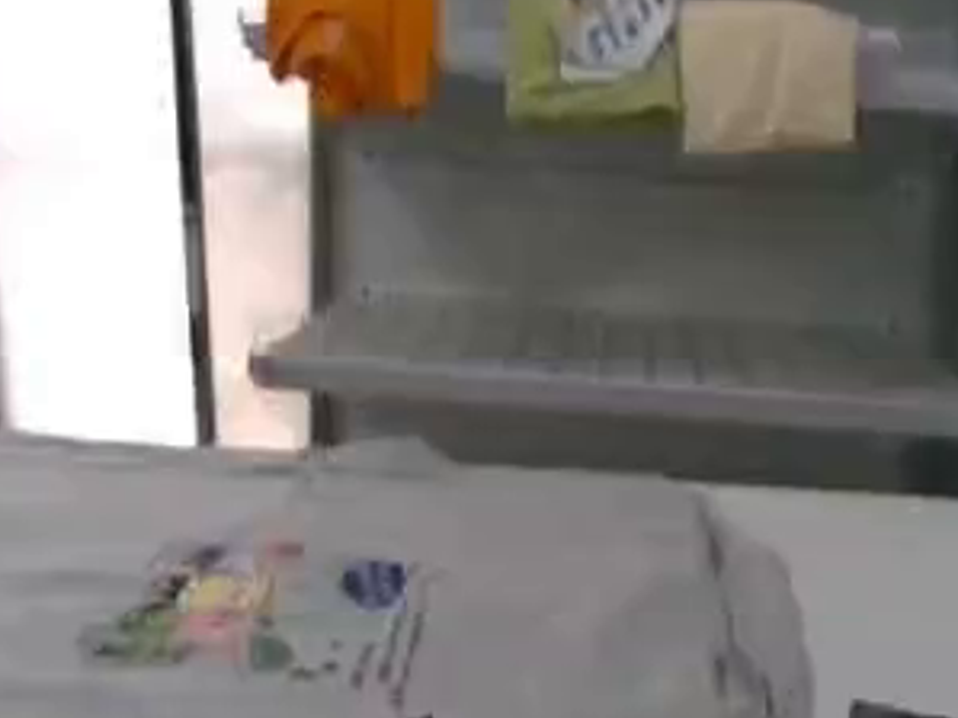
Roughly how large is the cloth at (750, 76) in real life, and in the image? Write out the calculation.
Physical size ≈ 18.7 cm
Edges: (684, 76), (857, 76)
Size in pixels = 857 - 684 = 173 px
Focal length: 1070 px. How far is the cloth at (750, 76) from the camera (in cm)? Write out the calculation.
Distance from the camera = focal length × physical size / size in pixels = 1070 × 18.7 / 173 = 115.7 cm
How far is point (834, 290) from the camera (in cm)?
158.5
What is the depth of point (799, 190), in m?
1.537
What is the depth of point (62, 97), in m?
1.742
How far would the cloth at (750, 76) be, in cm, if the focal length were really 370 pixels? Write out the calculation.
Distance from the camera = focal length × physical size / size in pixels = 370 × 18.7 / 173 = 40.0 cm
